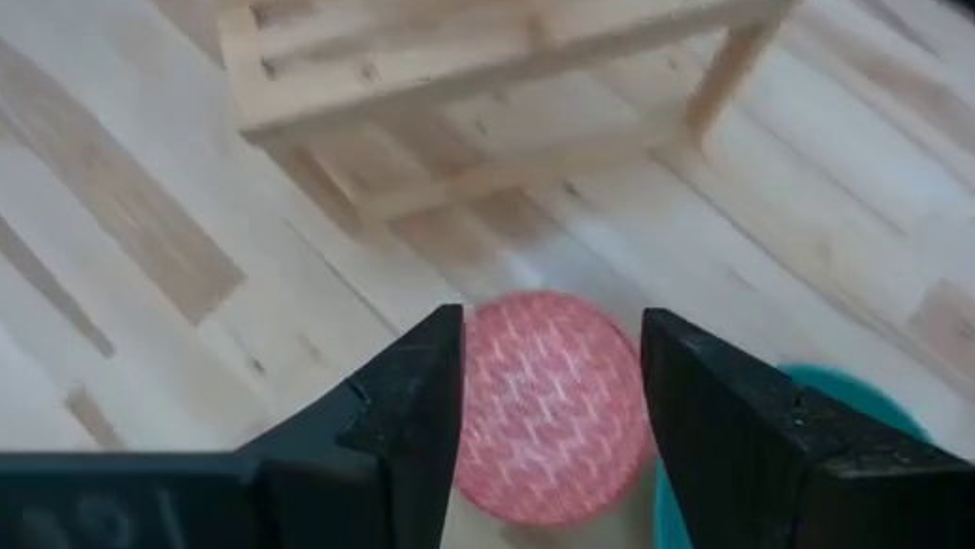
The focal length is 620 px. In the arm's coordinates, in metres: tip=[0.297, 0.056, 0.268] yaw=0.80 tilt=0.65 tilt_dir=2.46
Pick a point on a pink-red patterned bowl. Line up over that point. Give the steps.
Pink-red patterned bowl: at (549, 404)
Where the gripper would land: (550, 385)
Offset right in the picture ≈ 0.000 m
Offset up in the picture ≈ -0.010 m
Picture right, in the arm's axes = (cos(yaw), sin(yaw)) = (cos(0.80), sin(0.80)) = (0.697, 0.717)
Picture up, in the arm's axes = (-sin(yaw), cos(yaw)) = (-0.717, 0.697)
Move = offset right × picture right + offset up × picture up = 0.000 × (0.697, 0.717) + (-0.010) × (-0.717, 0.697) = (0.007, -0.007) m
New position = tip + move = (0.297, 0.056) + (0.007, -0.007) = (0.304, 0.049) m
Distance to move = √(0.007² + (-0.007)²) = 0.010 m
Lined up to begin with (within 0.02 m)? 0.010 < 0.02, so yes
